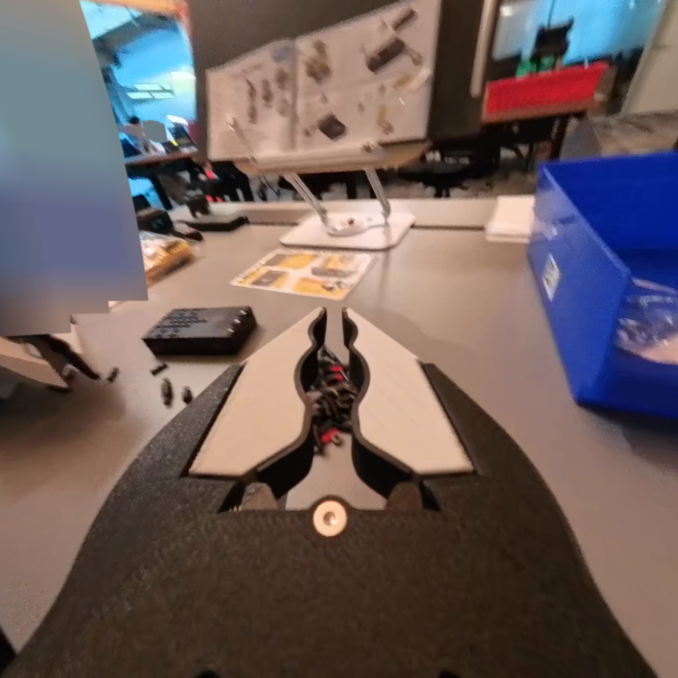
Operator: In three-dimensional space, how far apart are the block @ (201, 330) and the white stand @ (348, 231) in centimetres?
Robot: approx 32.4 cm
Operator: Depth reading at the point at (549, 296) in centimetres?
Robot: That's 27.3 cm.
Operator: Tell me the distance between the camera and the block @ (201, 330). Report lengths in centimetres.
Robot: Maybe 29.8 cm.
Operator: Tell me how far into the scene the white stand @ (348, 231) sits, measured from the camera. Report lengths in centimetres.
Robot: I'd say 51.1 cm.
